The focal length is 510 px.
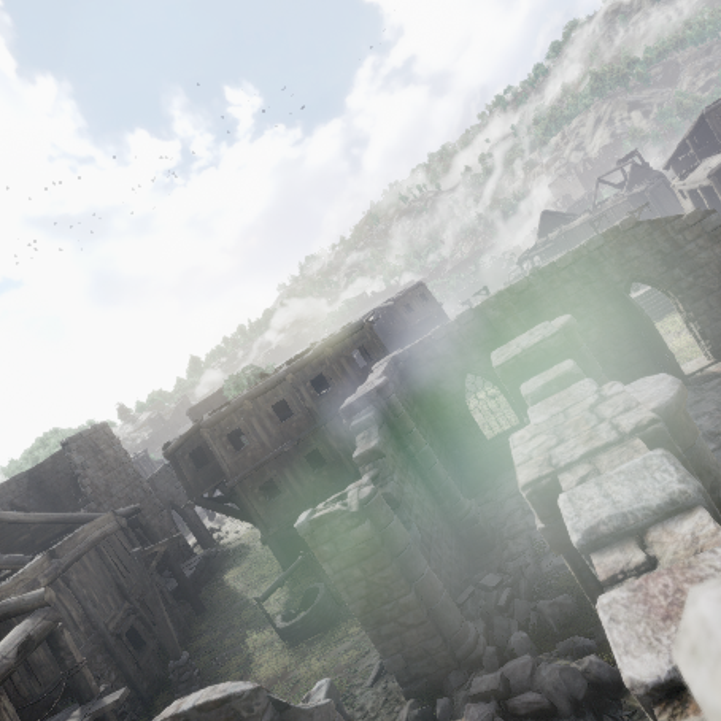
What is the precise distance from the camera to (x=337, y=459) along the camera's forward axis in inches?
946

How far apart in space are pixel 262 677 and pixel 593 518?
1504cm

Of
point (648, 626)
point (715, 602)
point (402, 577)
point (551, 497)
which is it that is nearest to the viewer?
point (715, 602)

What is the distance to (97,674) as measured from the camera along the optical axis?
626 inches

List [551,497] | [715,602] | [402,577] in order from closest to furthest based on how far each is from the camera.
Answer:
[715,602]
[551,497]
[402,577]

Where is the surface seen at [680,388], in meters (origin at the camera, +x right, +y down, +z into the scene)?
(2.84, 0.24, 4.45)

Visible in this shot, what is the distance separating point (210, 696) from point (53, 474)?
1277 inches

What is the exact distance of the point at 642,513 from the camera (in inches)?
125

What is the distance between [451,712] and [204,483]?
18.5 meters

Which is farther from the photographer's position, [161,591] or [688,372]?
[161,591]

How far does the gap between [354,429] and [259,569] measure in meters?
14.6

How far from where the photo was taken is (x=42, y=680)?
46.1ft

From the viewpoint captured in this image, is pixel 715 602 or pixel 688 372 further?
pixel 688 372

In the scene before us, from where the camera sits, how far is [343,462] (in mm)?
23993

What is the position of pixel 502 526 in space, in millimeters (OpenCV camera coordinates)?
(4528, 5220, 16386)

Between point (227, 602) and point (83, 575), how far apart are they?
7557 mm

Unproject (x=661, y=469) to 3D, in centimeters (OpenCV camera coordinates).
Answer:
(202, 72, 341)

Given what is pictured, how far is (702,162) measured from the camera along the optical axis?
36.4 metres

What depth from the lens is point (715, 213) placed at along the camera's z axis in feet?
54.1

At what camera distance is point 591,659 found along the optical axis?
28.9 feet

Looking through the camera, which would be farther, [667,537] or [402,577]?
[402,577]

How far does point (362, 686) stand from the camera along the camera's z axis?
12.6 metres

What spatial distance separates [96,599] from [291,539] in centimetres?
966
